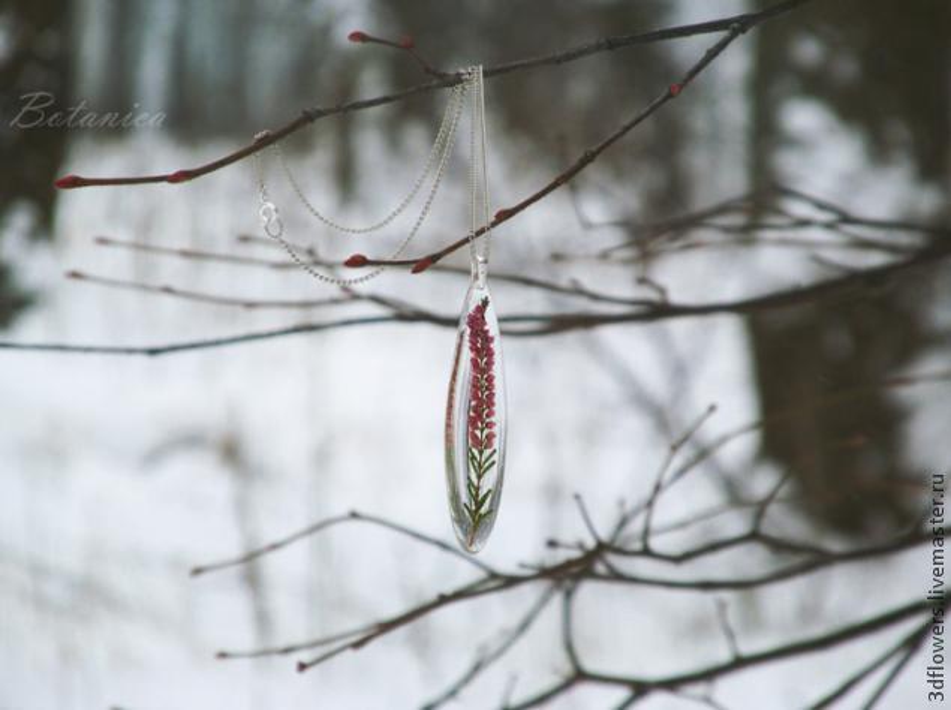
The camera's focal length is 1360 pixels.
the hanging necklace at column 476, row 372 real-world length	120 mm.
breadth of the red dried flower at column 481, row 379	6 mm.
